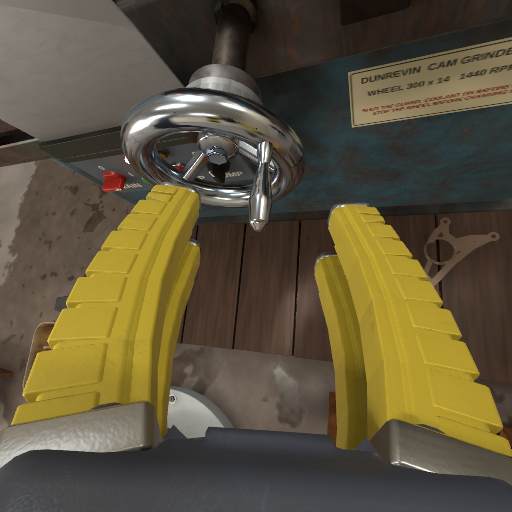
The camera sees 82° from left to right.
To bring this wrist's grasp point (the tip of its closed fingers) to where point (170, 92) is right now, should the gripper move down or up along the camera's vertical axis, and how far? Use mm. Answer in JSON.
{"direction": "up", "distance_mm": 89}

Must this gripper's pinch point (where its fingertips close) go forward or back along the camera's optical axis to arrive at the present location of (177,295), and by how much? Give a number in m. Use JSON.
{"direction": "back", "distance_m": 0.025}

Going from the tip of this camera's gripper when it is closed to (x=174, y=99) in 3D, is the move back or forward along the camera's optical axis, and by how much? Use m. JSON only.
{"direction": "forward", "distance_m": 0.026}

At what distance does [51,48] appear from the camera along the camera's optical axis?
256 mm

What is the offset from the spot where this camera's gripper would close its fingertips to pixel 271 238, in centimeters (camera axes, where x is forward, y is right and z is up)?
(70.0, 4.2, 4.1)

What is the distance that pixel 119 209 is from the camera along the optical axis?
120.5cm

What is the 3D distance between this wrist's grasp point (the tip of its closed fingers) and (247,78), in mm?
158

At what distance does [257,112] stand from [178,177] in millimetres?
118

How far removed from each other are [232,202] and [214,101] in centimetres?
12.5

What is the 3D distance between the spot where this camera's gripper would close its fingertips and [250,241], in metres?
0.72

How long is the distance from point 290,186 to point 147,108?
0.12 meters

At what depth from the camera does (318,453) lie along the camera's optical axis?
0.05 m

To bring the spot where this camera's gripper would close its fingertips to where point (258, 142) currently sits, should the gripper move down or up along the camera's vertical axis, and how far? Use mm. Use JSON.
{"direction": "up", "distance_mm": 64}

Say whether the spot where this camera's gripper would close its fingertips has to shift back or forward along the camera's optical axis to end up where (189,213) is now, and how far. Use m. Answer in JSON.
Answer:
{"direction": "back", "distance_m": 0.029}

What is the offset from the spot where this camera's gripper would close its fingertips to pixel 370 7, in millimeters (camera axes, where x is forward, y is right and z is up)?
(92, 91, 194)

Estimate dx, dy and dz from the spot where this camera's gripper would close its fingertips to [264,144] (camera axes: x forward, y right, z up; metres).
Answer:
(0.042, 0.003, 0.063)

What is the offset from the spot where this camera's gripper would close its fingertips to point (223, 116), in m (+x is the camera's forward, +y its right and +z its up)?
(0.027, -0.022, 0.074)

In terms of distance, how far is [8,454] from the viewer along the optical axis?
47 mm

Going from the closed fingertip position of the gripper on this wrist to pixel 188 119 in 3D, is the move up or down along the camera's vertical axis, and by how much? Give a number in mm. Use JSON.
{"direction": "up", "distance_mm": 73}

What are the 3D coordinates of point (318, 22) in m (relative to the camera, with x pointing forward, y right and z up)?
(0.284, 0.061, 0.227)
